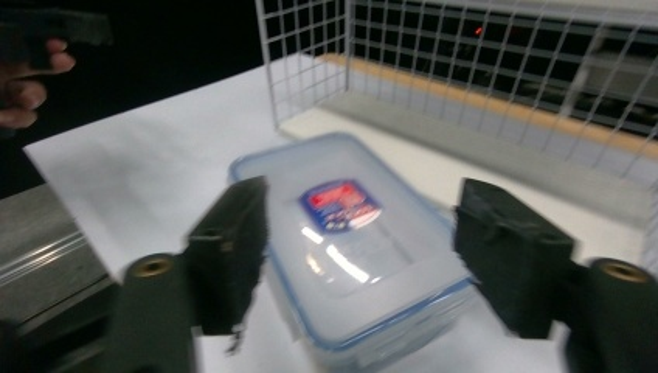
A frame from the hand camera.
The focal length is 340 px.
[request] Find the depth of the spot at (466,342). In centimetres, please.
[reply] 23.4
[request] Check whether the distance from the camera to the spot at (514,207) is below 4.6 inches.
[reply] Yes
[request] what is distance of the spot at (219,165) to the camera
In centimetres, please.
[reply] 40.8
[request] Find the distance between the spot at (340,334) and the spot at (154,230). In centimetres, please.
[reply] 23.6
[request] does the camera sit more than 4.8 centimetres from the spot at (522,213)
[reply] Yes
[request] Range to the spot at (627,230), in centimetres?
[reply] 29.3
